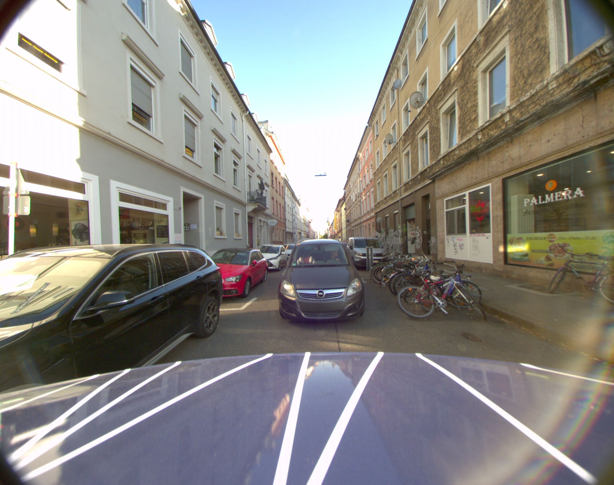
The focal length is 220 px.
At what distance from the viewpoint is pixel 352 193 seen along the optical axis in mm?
42421

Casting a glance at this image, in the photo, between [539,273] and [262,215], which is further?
[262,215]

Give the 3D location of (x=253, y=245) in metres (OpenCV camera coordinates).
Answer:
(-4.89, 0.05, 19.39)

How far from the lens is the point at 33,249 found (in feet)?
25.3

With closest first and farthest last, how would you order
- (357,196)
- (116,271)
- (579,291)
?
(116,271) → (579,291) → (357,196)

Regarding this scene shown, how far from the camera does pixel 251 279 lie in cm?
679

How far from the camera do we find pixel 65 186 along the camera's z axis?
5.10 metres

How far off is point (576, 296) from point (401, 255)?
11.3m

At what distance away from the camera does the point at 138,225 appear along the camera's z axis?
9.18 m

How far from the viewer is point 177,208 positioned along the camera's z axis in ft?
29.3

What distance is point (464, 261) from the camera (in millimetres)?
8900

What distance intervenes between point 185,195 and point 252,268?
5.39m

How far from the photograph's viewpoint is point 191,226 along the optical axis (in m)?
10.8

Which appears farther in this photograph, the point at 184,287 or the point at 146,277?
the point at 184,287

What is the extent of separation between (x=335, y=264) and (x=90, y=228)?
643 cm

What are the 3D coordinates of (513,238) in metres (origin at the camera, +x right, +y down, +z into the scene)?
(6.47, -0.21, 6.80)

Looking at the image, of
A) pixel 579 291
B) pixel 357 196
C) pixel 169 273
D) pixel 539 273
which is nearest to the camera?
pixel 169 273

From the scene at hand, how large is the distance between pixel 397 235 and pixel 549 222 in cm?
867

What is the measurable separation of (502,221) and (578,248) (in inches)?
84.3

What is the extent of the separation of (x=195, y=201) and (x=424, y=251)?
42.6 feet

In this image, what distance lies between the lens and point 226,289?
579 centimetres

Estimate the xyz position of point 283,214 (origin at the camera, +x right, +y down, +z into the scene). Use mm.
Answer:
(-3799, -4558, 32902)
